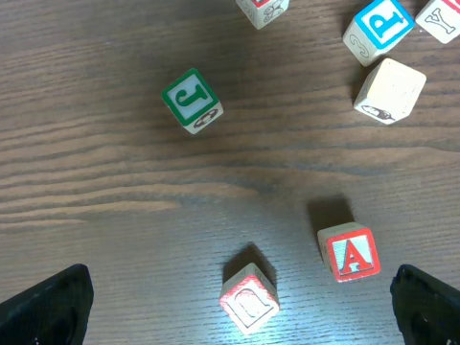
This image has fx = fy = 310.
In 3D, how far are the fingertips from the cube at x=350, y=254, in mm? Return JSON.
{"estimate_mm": 127}
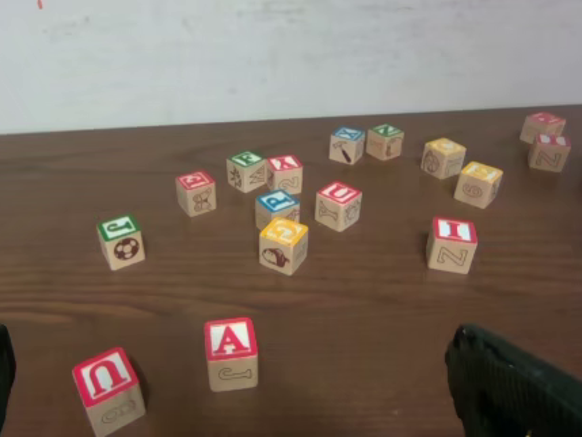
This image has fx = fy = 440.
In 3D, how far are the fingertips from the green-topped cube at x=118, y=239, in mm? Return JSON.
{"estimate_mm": 275}
